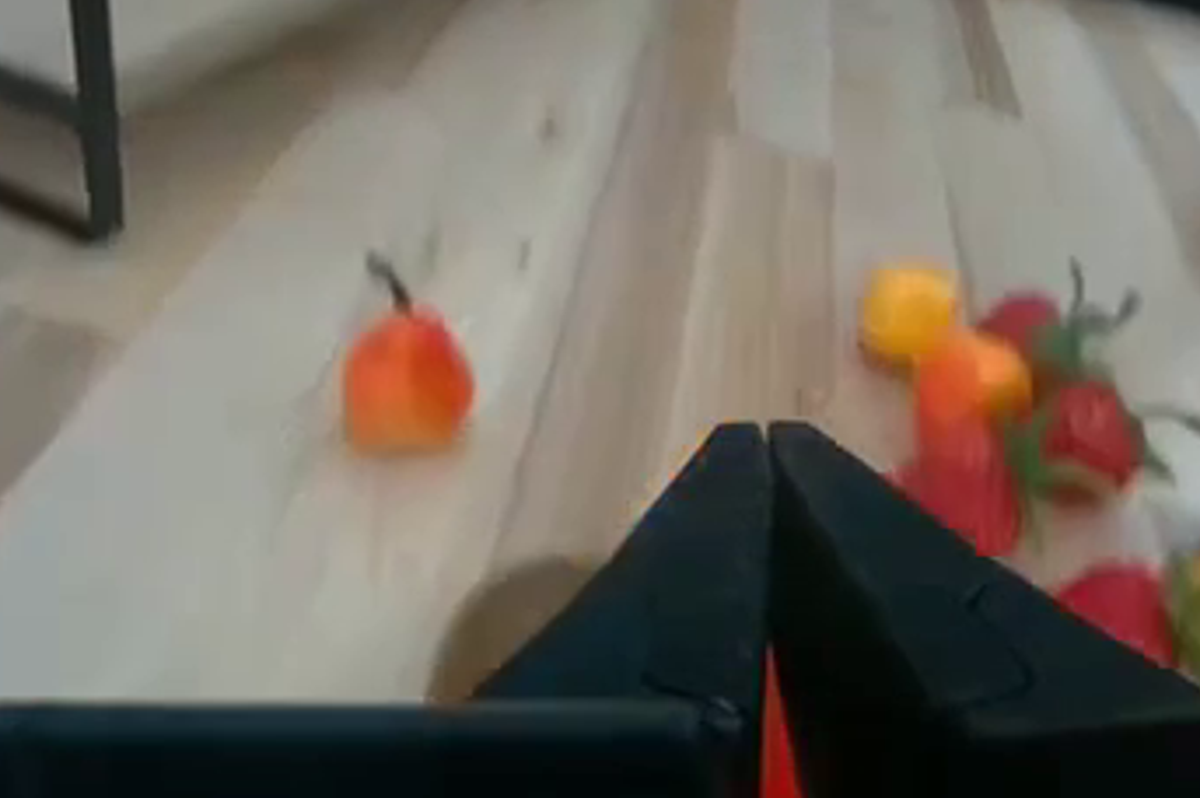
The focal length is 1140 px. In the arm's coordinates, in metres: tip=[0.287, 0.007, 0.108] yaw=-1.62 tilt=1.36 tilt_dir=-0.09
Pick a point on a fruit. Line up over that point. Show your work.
Fruit: at (407, 379)
Where the gripper would land: below the picture
Gap right in the picture ≈ -0.055 m
Gap up in the picture ≈ 0.119 m
Picture right, in the arm's axes = (cos(yaw), sin(yaw)) = (cos(-1.62), sin(-1.62)) = (-0.049, -0.999)
Picture up, in the arm's axes = (-sin(yaw), cos(yaw)) = (0.999, -0.049)
Move = gap right × picture right + gap up × picture up = -0.055 × (-0.049, -0.999) + 0.119 × (0.999, -0.049) = (0.122, 0.049) m
New position = tip + move = (0.287, 0.007) + (0.122, 0.049) = (0.409, 0.056) m
Distance to move = √(0.122² + 0.049²) = 0.131 m
Lined up before the move (within 0.02 m)? 0.131 ≥ 0.02, so no
